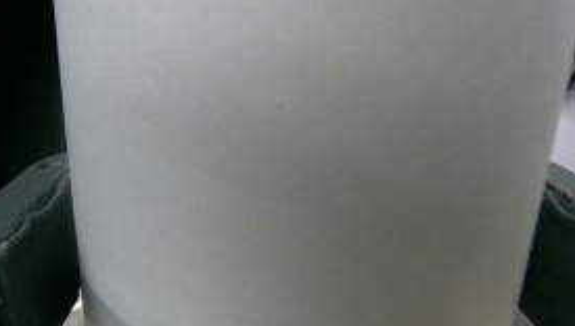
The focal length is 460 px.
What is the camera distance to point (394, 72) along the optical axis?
45 millimetres

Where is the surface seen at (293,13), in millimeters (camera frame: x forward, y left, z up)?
(42, -1, 14)

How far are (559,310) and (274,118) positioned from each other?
0.205ft

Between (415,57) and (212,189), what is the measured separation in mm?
24

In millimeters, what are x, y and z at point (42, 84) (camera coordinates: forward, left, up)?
(960, 545, 174)

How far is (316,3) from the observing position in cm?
4.2

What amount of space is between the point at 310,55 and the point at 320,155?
0.40 inches

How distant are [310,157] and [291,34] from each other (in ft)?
0.040

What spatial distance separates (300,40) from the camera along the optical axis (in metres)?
0.043

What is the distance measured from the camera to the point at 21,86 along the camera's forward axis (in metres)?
0.925

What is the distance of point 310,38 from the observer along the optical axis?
43 mm

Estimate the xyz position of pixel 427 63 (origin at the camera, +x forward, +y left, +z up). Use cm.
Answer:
(4.5, -1.4, 1.0)

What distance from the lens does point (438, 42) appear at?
0.045m

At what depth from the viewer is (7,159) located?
0.941 meters

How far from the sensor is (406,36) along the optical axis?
44mm

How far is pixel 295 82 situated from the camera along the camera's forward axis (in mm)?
44
